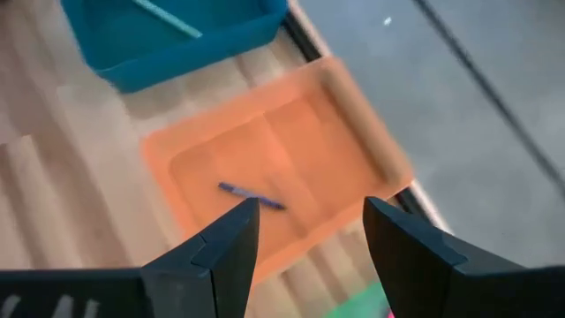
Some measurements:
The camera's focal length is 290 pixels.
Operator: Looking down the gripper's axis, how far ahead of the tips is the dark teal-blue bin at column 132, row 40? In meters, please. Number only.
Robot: 0.334
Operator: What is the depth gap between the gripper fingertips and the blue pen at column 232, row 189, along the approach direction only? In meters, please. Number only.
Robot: 0.223
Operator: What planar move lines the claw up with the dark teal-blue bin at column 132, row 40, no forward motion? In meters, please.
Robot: left 0.230 and up 0.072
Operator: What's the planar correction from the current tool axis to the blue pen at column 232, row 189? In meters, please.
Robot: left 0.081 and down 0.104
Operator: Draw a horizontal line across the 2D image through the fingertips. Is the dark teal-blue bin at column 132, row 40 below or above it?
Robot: above
